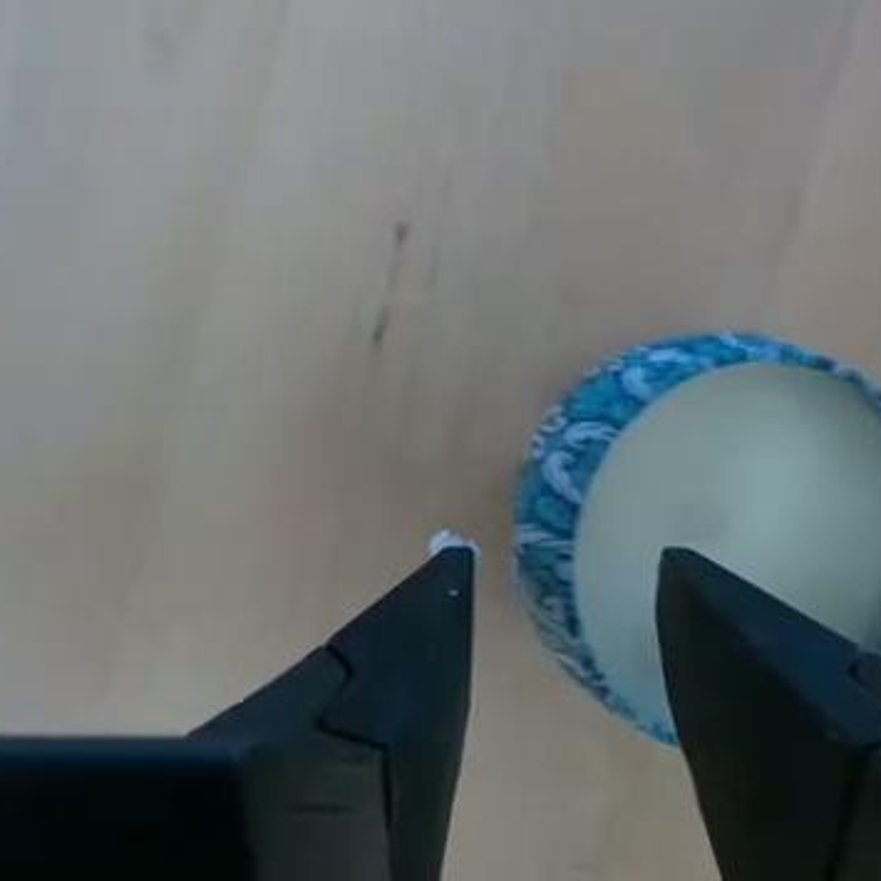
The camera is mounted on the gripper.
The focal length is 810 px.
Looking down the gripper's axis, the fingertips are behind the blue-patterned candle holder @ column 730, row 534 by 0.006 meters.
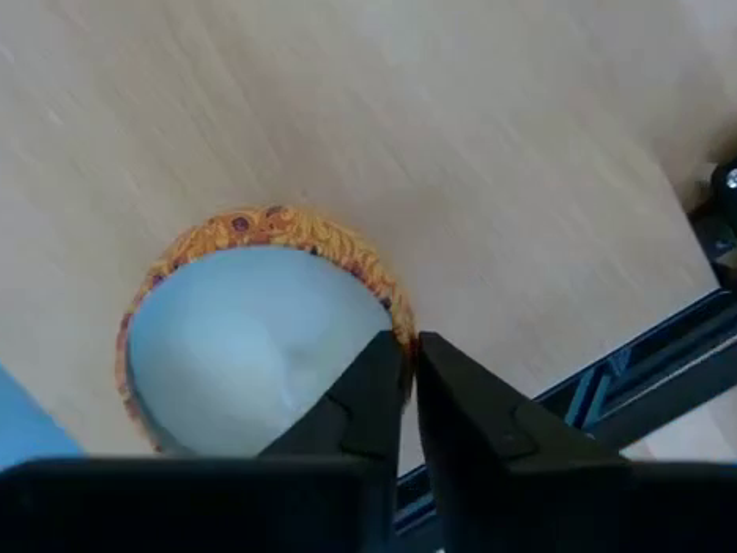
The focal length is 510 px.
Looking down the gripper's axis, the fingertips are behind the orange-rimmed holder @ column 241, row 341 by 0.013 meters.
